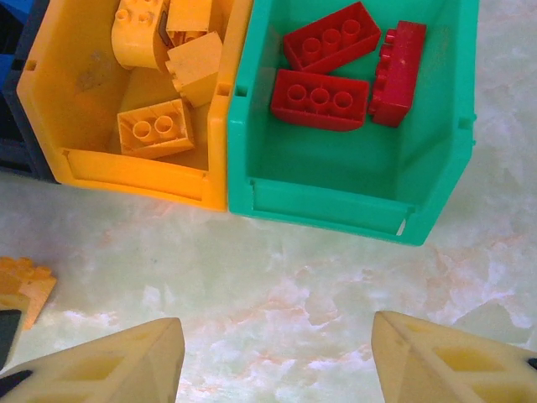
<question>Moving the orange bin at (126, 172) the least distance sideways to touch a side border, which border, left or right, would it touch?</question>
<answer>left</answer>
<question>After mirroring the image left-to-right, is the orange bin at (126, 172) on the left or right side?</question>
<answer>right</answer>
